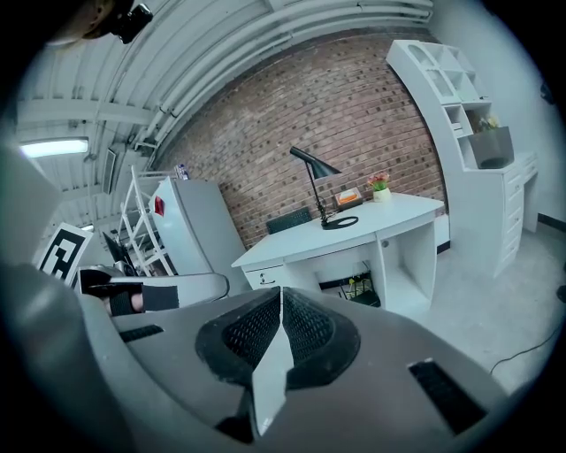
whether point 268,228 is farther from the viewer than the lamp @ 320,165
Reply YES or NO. YES
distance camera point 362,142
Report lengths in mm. Point 362,142 sits about 882 mm away.
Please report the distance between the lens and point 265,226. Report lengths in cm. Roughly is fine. 130 cm.
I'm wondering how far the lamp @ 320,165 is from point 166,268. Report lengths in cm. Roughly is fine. 154 cm
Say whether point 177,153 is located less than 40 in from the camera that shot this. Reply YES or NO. NO
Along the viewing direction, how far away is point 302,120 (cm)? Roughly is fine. Maybe 96 cm.
